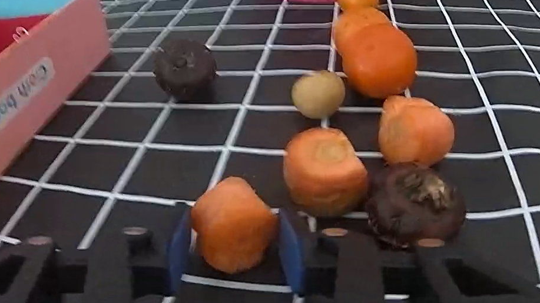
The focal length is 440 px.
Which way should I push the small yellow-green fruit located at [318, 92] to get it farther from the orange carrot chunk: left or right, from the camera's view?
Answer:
Right
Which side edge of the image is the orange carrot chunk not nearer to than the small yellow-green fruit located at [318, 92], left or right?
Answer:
Right
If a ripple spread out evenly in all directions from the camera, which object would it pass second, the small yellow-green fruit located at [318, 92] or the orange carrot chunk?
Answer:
The small yellow-green fruit
